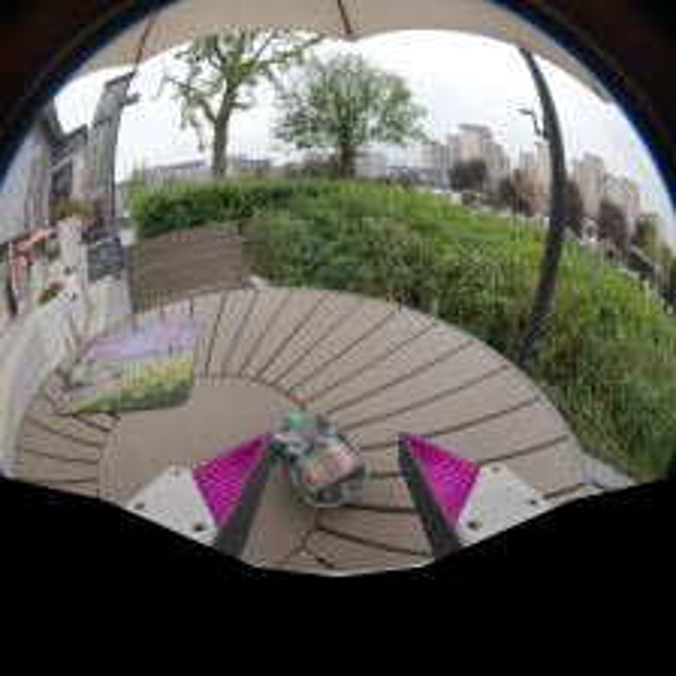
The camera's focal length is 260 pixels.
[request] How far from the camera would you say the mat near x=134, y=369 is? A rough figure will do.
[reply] Looks like 295 millimeters.
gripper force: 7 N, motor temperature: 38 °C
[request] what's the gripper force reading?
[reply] 7 N
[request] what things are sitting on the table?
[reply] a floral mat and a clear mouse-shaped gadget
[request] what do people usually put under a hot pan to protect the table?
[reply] a trivet
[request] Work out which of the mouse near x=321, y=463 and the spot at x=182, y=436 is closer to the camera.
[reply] That would be the mouse near x=321, y=463.
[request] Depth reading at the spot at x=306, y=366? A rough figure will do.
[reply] Somewhere near 331 millimeters.
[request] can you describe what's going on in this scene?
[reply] a gripper with bright magenta ribbed fingers is over a round slatted table outdoors, near a see-through mouse-shaped gadget and a colourful floral mat. behind the table there's a chair, a thick green hedge and some trees. tall buildings stand in the distance under a cloudy sky.
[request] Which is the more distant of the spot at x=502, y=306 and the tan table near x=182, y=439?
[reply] Farther: the spot at x=502, y=306
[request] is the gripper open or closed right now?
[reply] open
